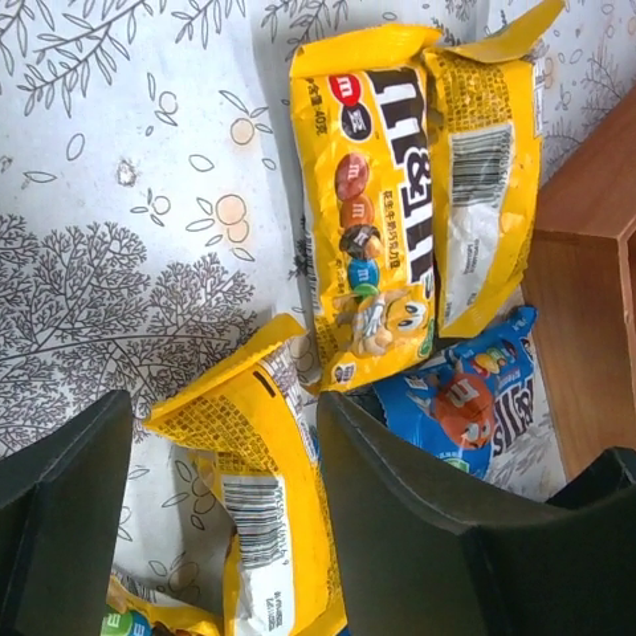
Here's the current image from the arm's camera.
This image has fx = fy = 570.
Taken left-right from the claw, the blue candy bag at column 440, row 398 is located 0.084 metres right.
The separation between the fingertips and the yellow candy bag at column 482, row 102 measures 0.139 metres.
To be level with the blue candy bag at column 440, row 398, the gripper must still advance 0.041 metres.
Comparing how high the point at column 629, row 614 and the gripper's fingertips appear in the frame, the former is lower.
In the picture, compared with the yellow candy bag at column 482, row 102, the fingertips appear lower.
